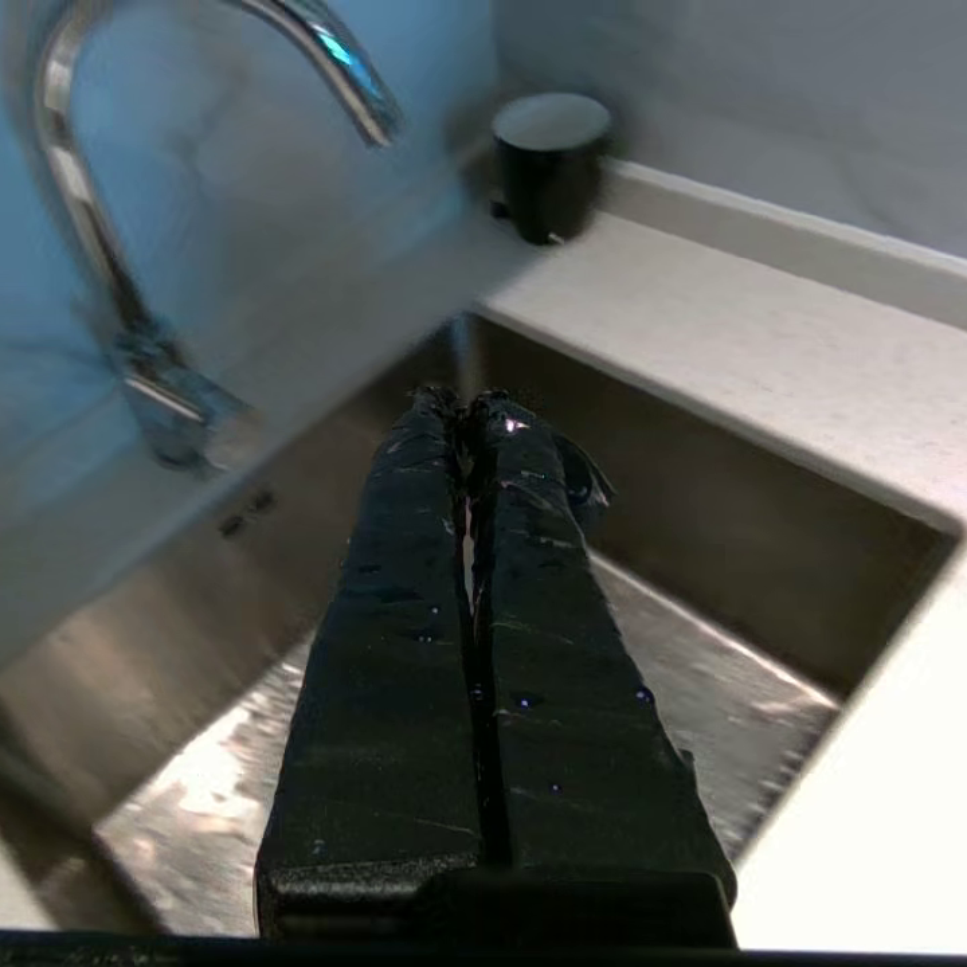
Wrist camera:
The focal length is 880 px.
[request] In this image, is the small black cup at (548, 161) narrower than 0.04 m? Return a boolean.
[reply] False
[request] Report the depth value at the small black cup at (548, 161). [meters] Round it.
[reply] Approximately 0.68 m.
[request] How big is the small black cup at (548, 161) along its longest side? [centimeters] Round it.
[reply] Approximately 12 cm.
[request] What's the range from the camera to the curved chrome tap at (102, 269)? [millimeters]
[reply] Approximately 550 mm.
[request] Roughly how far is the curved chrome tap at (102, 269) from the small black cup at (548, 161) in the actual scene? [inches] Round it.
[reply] Approximately 14 in.
